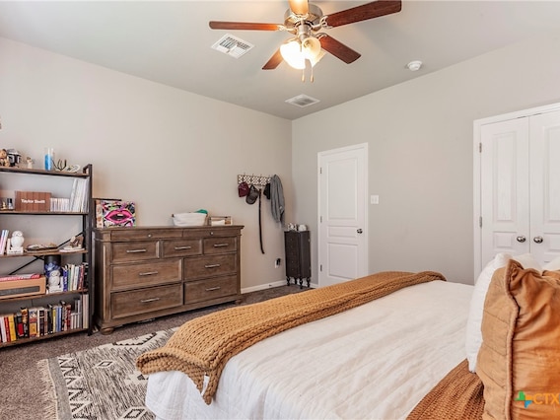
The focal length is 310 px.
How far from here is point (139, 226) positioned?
3588 mm

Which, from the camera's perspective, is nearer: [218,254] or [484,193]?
[484,193]

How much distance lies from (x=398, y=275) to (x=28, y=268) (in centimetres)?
331

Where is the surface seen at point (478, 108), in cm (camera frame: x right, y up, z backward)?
(205, 104, -316)

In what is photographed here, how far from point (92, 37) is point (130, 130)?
39.1 inches

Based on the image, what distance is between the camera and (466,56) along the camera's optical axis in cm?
314

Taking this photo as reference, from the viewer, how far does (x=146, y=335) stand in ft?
9.43

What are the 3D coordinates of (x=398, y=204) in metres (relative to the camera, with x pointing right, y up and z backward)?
(1.48, 0.07, -3.84)

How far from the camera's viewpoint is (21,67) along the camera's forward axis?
2955 millimetres

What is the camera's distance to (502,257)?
39.3 inches

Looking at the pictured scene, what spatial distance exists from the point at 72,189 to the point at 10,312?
47.7 inches

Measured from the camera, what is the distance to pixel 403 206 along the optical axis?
12.4 ft

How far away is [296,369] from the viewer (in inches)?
39.8

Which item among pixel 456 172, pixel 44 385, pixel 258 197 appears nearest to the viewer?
pixel 44 385

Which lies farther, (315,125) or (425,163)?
(315,125)

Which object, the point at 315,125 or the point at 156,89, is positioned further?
the point at 315,125

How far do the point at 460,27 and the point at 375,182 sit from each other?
1915 millimetres

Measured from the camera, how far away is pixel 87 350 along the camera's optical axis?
8.41 feet

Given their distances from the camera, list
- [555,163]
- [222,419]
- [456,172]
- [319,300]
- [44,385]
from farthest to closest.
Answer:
[456,172] → [555,163] → [44,385] → [319,300] → [222,419]

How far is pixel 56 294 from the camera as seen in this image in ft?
9.14

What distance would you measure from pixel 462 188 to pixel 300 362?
9.89 feet

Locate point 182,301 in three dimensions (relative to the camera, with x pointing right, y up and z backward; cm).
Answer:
(-107, -100, -342)

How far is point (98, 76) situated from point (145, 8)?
1.31 m
